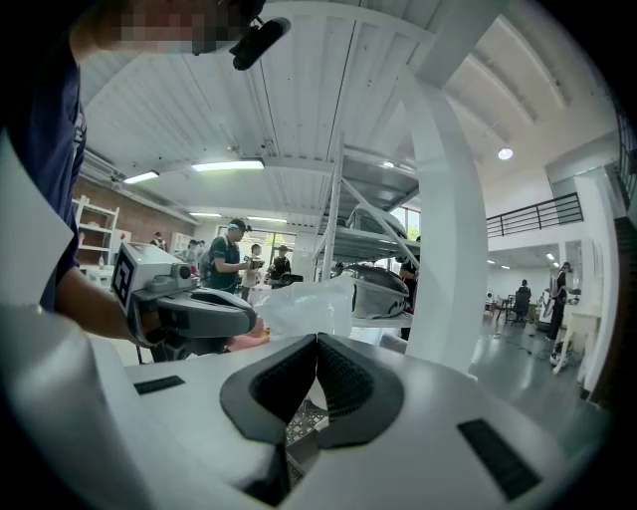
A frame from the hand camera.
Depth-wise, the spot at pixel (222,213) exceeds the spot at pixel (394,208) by 275 centimeters.
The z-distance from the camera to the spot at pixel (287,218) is 398 centimeters.
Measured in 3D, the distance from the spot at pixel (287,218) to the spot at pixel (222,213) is 201 centimeters.
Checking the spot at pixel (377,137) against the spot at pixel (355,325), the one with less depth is the spot at pixel (355,325).
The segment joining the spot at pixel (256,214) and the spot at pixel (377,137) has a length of 355 centimeters.
